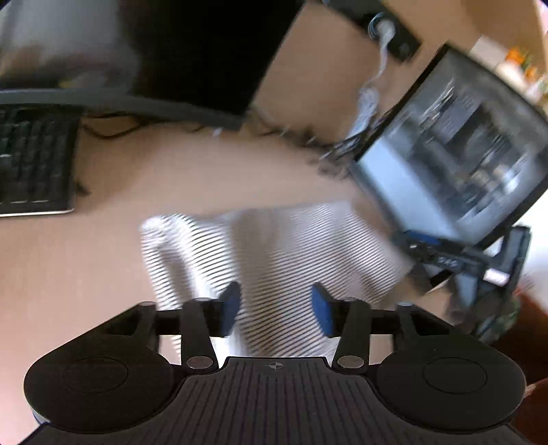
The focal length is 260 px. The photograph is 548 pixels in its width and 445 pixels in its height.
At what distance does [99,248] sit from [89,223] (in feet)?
0.10

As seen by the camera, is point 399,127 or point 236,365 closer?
point 236,365

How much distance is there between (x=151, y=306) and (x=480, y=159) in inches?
20.03

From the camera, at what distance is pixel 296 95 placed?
1.600 ft

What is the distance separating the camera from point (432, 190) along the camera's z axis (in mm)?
421

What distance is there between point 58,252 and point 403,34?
68.6 cm

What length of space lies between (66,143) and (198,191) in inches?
6.86

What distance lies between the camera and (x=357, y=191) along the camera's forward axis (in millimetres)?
552

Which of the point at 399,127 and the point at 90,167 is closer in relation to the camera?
the point at 90,167

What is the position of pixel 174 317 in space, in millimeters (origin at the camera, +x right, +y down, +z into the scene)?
(-36, 33, 87)

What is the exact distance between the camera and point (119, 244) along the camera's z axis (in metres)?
0.21

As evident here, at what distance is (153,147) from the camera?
0.32m

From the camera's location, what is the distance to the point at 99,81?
0.18 m

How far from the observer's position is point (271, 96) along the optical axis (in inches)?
18.62

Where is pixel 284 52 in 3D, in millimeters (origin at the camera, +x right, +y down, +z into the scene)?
(23, -331, 404)

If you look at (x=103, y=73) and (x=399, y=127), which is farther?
(x=399, y=127)

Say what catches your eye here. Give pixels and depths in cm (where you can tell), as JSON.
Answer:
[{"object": "computer case", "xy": [455, 150], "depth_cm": 38.0}, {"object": "keyboard", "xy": [34, 160]}]

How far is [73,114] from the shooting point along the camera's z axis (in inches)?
8.32
